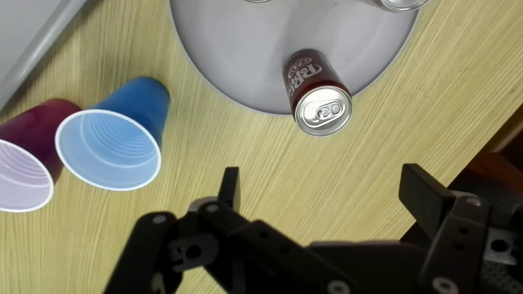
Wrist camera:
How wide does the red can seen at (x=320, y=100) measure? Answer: For the red can seen at (x=320, y=100), the width is 5.3 cm.
